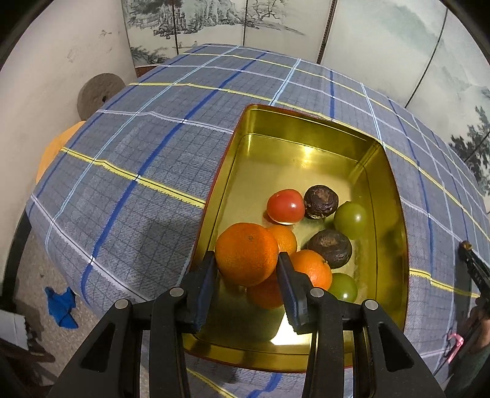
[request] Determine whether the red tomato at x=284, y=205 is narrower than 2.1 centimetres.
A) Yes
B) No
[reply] B
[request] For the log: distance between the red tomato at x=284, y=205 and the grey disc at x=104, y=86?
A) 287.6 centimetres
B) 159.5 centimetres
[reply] B
